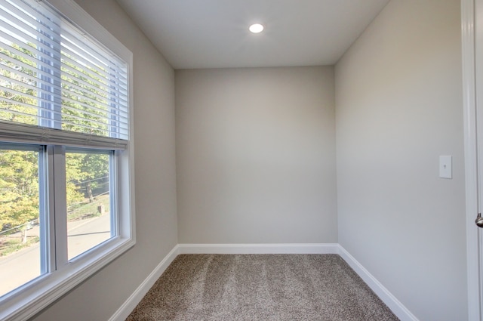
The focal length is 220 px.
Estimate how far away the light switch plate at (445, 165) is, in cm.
125.5
